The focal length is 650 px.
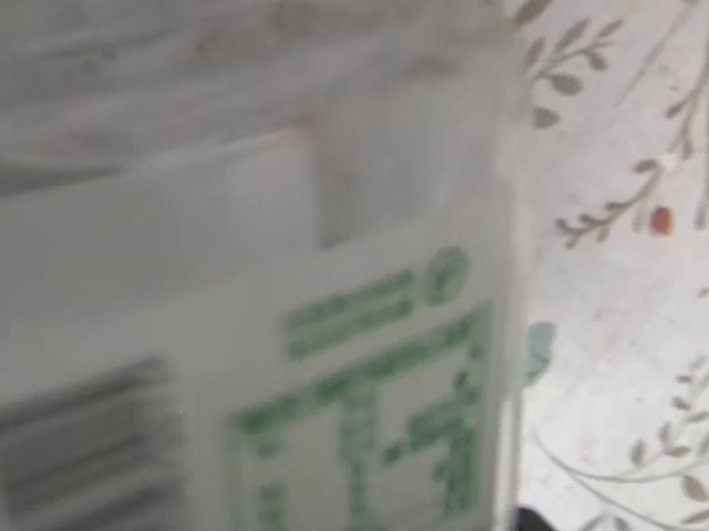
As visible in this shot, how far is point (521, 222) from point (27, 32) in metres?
0.083

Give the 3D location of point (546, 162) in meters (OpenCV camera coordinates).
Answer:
(0.031, -0.017, 0.115)

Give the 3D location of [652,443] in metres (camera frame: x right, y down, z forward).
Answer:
(0.061, 0.034, 0.160)

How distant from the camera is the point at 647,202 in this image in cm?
12.9

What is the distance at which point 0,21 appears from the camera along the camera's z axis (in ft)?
0.231

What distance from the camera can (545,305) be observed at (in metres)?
0.129

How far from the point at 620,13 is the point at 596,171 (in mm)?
25

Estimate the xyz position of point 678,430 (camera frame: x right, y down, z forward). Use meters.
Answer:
(0.067, 0.031, 0.162)

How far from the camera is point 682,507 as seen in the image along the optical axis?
174 mm

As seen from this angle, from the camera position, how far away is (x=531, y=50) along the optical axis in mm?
105

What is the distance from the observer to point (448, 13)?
0.315 ft

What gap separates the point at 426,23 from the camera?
0.312 ft

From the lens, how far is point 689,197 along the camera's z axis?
0.133 m

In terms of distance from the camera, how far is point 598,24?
0.355 ft
